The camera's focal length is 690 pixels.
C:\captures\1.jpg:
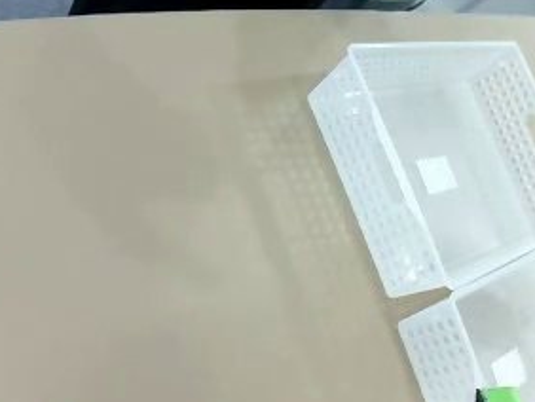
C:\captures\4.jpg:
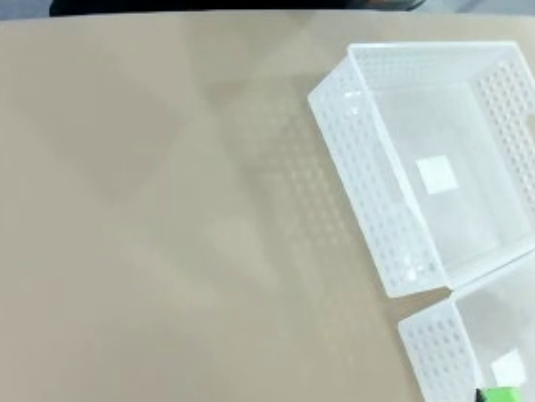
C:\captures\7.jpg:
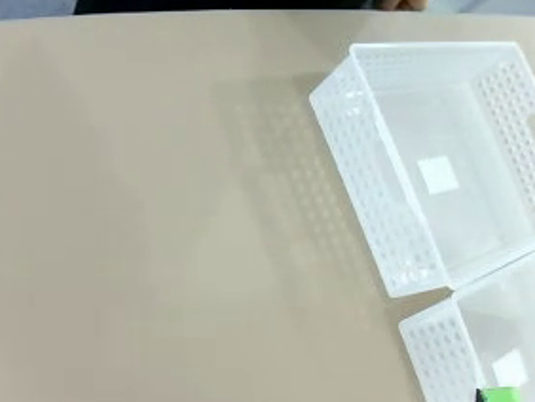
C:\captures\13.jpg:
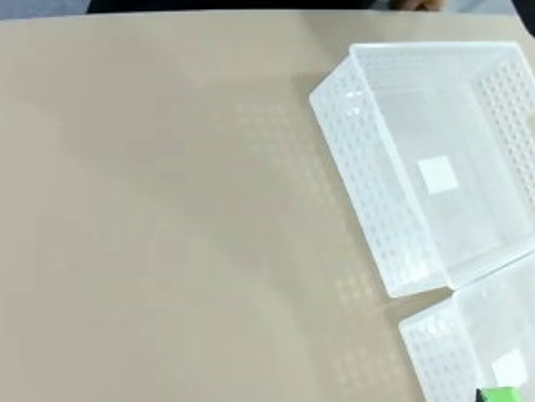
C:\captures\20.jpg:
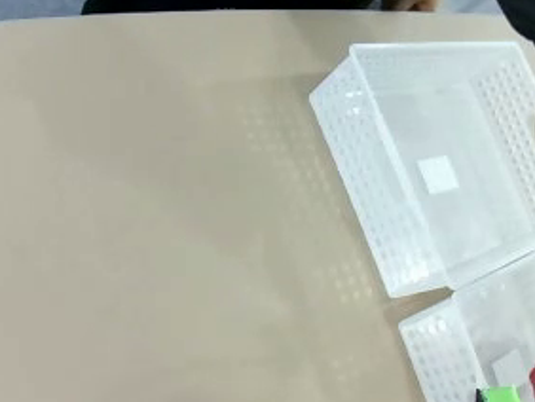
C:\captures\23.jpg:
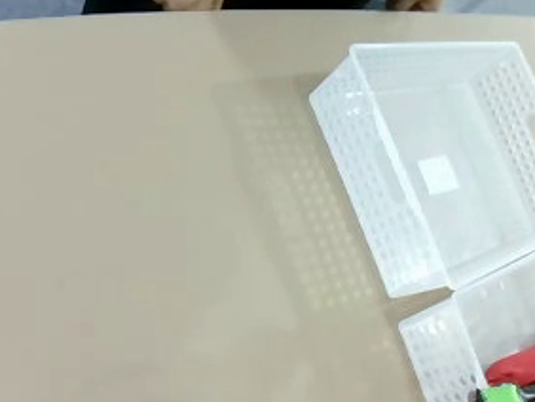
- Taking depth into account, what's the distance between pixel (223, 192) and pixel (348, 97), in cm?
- Approximately 13.6 centimeters
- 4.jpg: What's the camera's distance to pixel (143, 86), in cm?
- Approximately 51.2 centimeters
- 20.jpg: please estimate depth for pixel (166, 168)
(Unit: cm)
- Approximately 49.7 centimeters
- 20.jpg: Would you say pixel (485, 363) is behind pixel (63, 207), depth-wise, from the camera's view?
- Yes
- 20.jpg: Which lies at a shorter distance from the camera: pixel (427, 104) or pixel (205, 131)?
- Pixel (205, 131)
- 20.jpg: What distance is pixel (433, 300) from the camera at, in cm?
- Approximately 60.8 centimeters
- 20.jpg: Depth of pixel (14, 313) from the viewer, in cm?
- Approximately 39.6 centimeters
